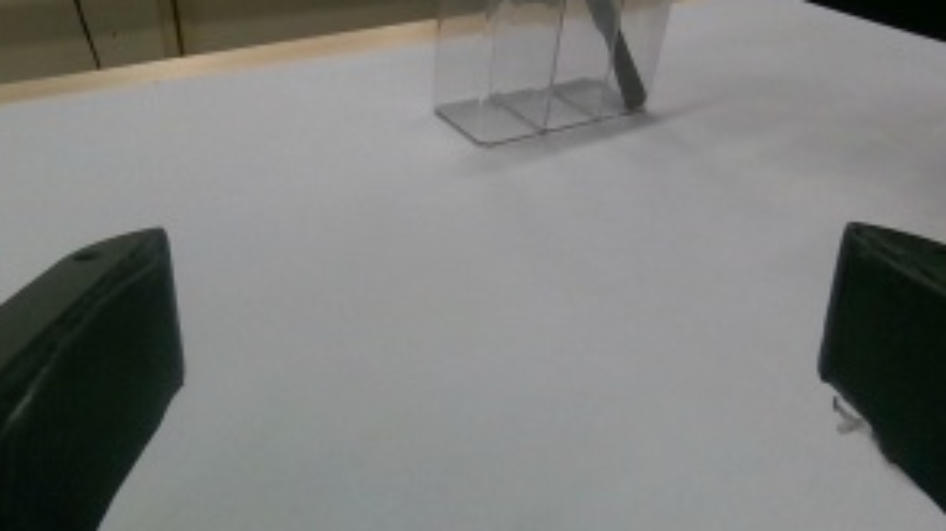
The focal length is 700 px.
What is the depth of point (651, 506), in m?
0.20
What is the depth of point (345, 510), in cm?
19.3
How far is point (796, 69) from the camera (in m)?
0.51
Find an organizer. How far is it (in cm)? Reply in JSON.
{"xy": [558, 4], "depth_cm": 35.6}
